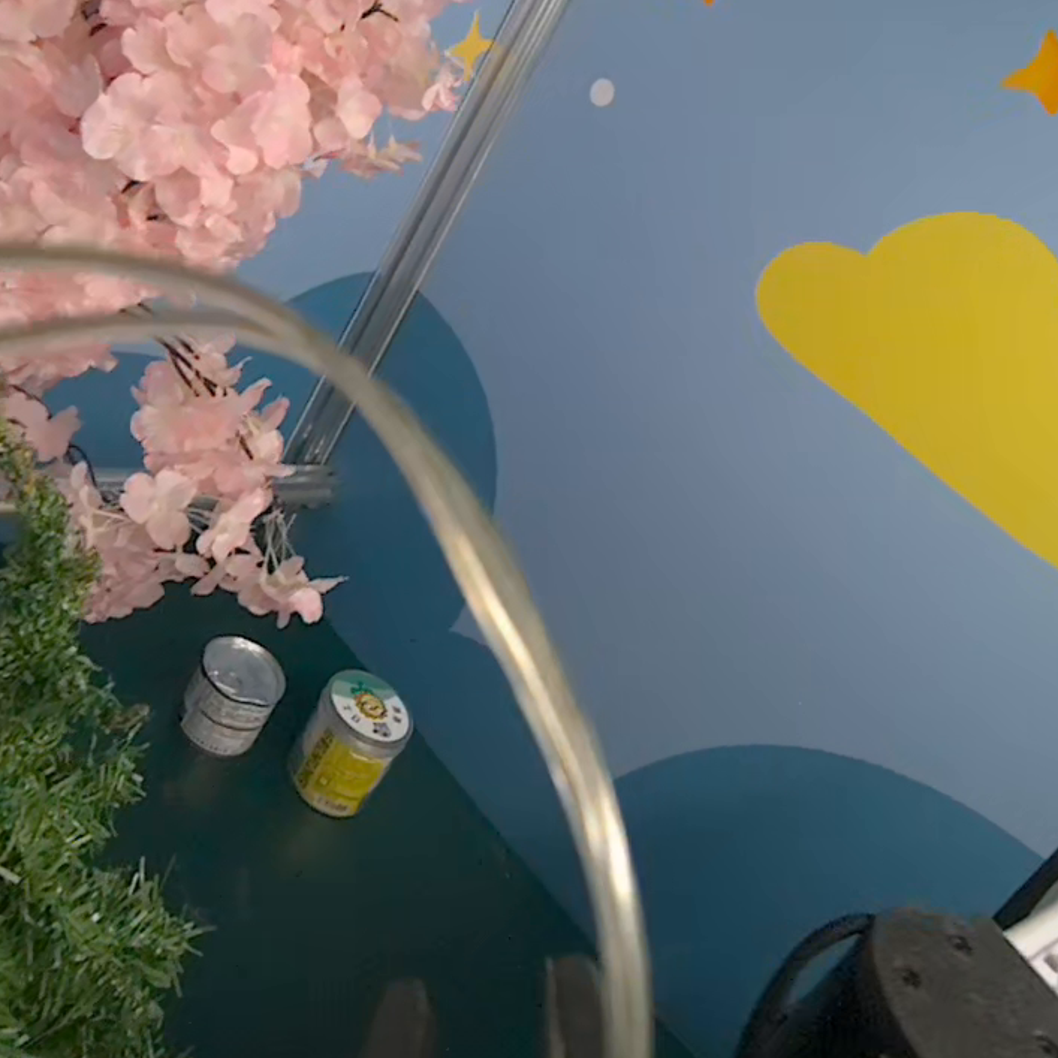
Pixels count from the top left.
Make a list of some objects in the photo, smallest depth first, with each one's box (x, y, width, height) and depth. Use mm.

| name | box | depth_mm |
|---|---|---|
| silver tin can | [181, 636, 105, 121] | 836 |
| yellow tin can | [290, 669, 123, 148] | 838 |

